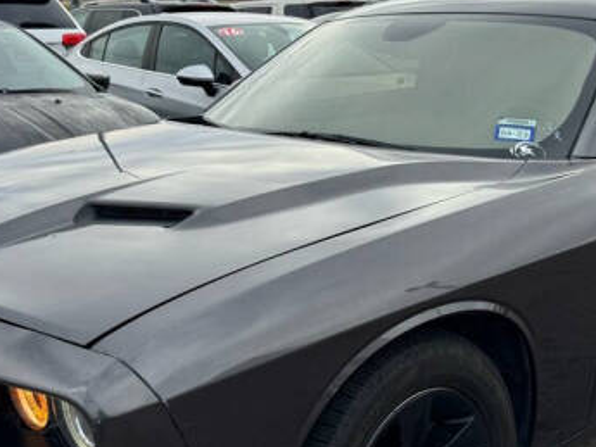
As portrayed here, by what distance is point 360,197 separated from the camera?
7.36 feet

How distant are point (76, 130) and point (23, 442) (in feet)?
11.1

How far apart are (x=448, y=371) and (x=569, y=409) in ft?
1.97

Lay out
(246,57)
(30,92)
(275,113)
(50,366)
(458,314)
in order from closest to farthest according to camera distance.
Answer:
(50,366) → (458,314) → (275,113) → (30,92) → (246,57)

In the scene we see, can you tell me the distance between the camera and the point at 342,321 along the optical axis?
6.04 ft

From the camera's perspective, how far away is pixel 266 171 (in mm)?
2447

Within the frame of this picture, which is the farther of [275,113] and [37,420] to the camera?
[275,113]

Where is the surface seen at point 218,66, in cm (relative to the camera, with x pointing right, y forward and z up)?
(-68, 823, 136)

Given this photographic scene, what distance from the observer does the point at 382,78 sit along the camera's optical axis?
304 cm

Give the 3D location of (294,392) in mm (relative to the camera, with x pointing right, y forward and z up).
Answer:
(-6, 1777, -318)

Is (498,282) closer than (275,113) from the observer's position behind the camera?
Yes

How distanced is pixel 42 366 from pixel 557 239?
4.21 ft

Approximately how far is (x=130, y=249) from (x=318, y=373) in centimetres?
48

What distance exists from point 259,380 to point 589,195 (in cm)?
116

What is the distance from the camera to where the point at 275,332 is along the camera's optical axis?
1.76 metres

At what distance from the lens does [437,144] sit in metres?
2.67

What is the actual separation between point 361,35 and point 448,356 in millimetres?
1611

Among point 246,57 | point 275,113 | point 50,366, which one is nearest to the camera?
point 50,366

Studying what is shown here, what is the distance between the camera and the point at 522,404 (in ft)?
7.79

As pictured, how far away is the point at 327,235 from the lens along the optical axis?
201cm

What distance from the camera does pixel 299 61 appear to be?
345 centimetres

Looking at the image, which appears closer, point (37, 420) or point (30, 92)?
point (37, 420)

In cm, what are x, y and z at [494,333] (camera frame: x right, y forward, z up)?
(48, 227, -27)
